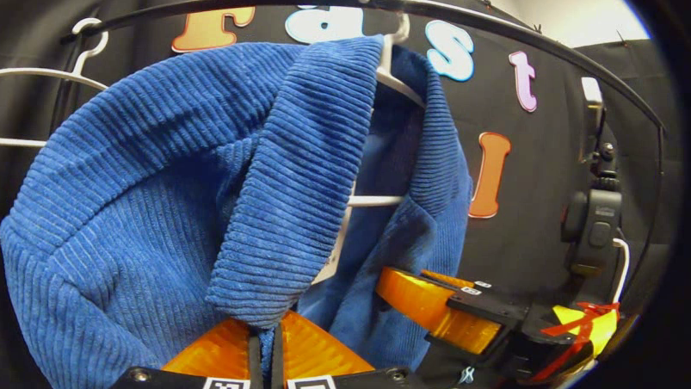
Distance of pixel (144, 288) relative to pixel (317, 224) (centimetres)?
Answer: 8.1 cm
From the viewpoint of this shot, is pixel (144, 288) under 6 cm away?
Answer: no
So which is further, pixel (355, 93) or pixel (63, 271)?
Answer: pixel (355, 93)
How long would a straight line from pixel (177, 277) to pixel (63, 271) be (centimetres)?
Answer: 5.2 cm
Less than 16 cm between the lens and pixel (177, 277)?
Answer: yes
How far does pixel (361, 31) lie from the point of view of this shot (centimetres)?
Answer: 62.1 cm
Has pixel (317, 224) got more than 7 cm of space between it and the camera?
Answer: yes
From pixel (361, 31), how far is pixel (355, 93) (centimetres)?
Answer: 67.5 cm
